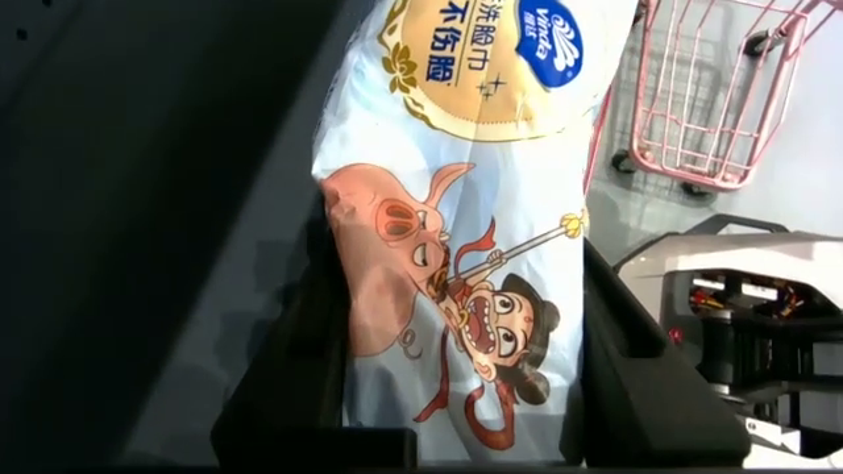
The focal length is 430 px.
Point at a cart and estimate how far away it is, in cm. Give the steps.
Position in the image: (704, 149)
Endpoints: (639, 68), (787, 102)
Span in the image = √((787 - 639)² + (102 - 68)²) = 152 px
Actual span ≈ 39.3 cm
Distance = focal length · actual span / span in the image = 430 · 39.3 / 152 = 111.2 cm
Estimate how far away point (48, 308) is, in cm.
21.3
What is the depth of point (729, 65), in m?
1.145
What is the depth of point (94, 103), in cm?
24.6
